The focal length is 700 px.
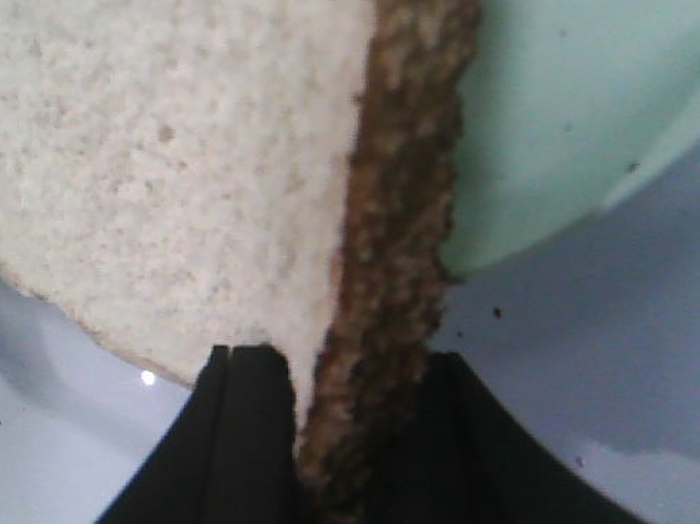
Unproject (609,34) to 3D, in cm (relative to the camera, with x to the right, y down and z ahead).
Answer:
(3.6, -3.1, 9.6)

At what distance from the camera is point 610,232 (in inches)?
4.49

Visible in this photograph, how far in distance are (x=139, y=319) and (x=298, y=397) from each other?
6.2cm

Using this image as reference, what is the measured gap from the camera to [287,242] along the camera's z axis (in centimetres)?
10.2

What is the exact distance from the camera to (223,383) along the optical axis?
9.8 cm

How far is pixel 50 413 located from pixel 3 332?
0.034 m

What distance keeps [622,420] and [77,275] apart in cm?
11.3

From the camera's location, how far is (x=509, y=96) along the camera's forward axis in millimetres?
106

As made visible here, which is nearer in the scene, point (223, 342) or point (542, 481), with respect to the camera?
point (542, 481)

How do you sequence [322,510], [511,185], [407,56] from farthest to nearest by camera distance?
1. [511,185]
2. [322,510]
3. [407,56]

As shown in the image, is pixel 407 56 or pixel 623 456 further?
pixel 623 456

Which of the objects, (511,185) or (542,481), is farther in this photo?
(511,185)

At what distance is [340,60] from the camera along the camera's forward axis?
0.274ft

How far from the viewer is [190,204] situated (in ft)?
0.387

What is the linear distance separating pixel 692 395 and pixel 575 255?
0.094ft

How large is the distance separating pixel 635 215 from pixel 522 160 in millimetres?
20

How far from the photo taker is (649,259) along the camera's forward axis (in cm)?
11.2

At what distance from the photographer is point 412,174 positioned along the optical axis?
74 millimetres

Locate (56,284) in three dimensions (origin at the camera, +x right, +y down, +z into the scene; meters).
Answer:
(-0.067, 0.005, 0.159)

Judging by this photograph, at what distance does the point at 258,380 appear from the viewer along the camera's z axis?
0.323 feet

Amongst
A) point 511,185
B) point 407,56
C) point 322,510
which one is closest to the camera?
point 407,56

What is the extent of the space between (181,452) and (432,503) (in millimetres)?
31

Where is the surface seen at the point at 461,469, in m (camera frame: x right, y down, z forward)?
(0.013, 0.025, 0.086)
